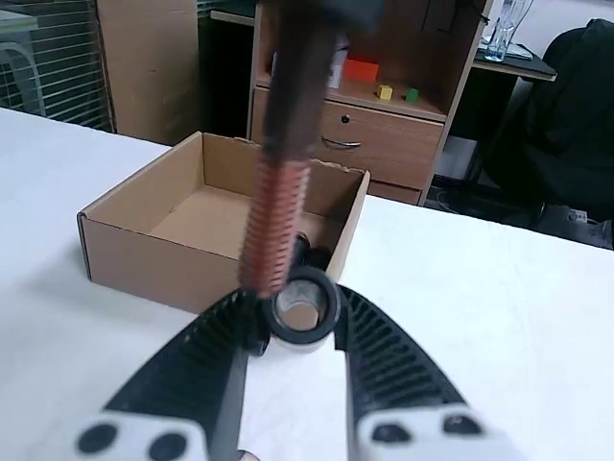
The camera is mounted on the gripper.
From the lens, point [372, 384] is about 9.4 cm away.
From the viewpoint of this photo, point [436, 410] is 8.5 cm away.
The depth of point [120, 403] is 8.5 cm.
The distance between the lens and point [225, 347] is 10.6 cm.
